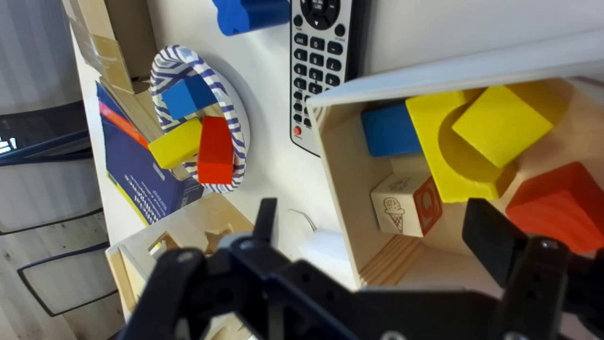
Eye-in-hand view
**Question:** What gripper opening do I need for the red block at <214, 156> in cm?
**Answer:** 2.9 centimetres

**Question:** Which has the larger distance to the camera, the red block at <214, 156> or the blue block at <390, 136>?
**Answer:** The red block

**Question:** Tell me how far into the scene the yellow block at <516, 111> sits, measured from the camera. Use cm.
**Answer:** 15.1 centimetres

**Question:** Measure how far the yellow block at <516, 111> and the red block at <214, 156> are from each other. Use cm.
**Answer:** 23.2 centimetres

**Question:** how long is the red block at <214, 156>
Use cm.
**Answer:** 6.5 centimetres

